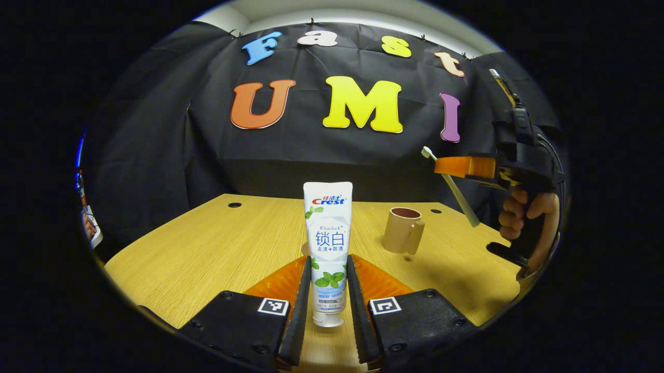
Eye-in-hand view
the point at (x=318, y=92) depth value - 60.2 centimetres
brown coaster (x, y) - Can't see any brown coaster
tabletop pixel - (x=207, y=249)
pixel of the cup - (x=403, y=229)
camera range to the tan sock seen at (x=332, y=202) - No tan sock in view
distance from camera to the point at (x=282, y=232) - 37.7 centimetres
